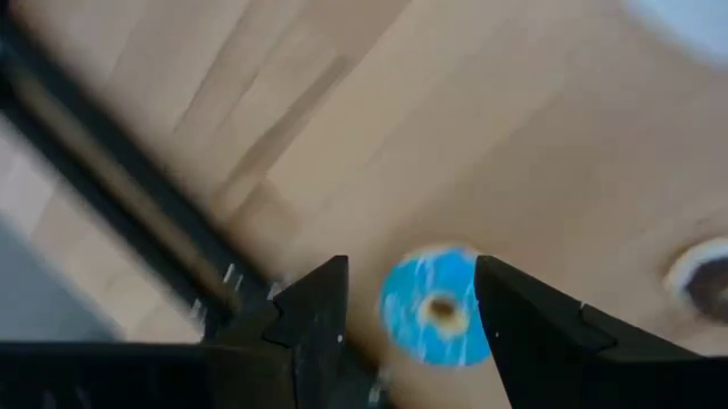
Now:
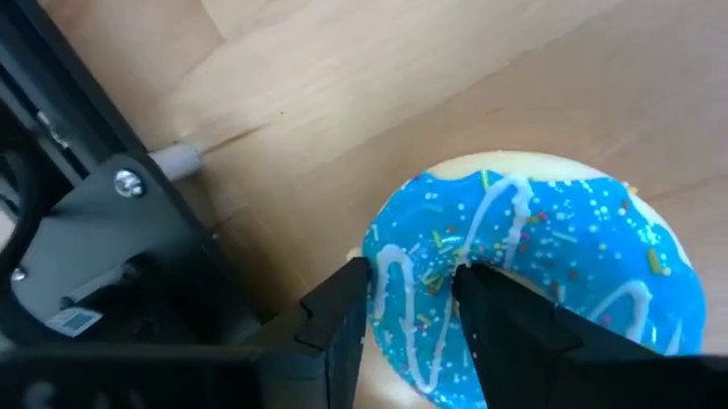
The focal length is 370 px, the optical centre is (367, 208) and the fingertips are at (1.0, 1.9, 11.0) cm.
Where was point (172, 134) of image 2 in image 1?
[282, 273]
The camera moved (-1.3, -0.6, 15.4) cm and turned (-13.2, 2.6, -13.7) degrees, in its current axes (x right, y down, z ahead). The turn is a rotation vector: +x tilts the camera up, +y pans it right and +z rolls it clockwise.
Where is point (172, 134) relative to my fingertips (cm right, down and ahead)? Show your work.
Match in image 1: (282, 273)
Lens distortion: small
Without the rotation = (282, 273) rotated by (13.2, -2.6, 13.7) degrees = (262, 164)
Disparity in x = 262 - 172 = 90 px
Pixels from centre = 262 - 367 = -105 px
Depth = (focal length * move right - pixels from centre * move ahead) / disparity = (370 * (-1.3) - (-105) * 15.4) / 90 = (-481 - (-1617)) / 90 = 1136 / 90 = 12.6 cm
Right of the camera = (x - centre x) * depth / focal length = (172 - 367) * 12.6 / 370 = -6.6 cm
Down from the camera = (y - centre y) * depth / focal length = (134 - 208) * 12.6 / 370 = -2.5 cm
Offset = (right, down, depth) - fingertips = (-6.6, -2.5, 12.6) - (1.0, 1.9, 11.0) = (-7.6, -4.4, 1.6) cm
Between the fingers? no
